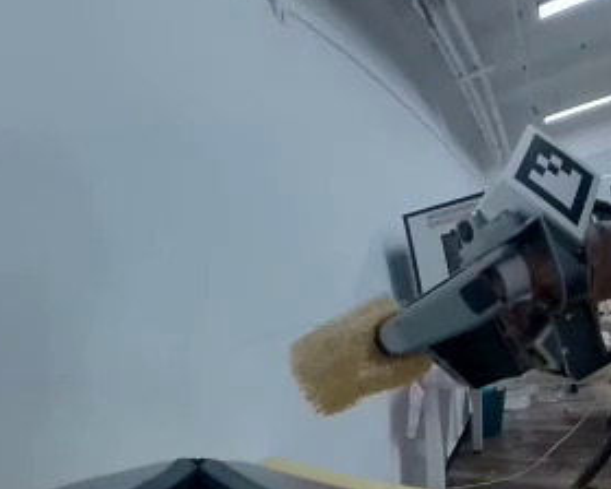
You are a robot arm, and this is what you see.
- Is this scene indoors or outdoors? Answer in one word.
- Indoors
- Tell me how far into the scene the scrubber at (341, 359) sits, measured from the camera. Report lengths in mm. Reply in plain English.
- Close to 213 mm.
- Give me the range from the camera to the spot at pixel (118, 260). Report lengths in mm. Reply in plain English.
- Looks like 434 mm.
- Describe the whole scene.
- A robotic gripper with a black-and-white square marker on it reaches in from the right, next to a tan, bristly brush-like object. A large, plain pale surface fills the left side. Behind the gripper is a room with ceiling lights, pipes and a cluttered floor.
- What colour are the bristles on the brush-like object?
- Yellowish tan
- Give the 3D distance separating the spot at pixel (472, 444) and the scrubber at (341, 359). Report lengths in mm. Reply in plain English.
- The distance is about 1921 mm.
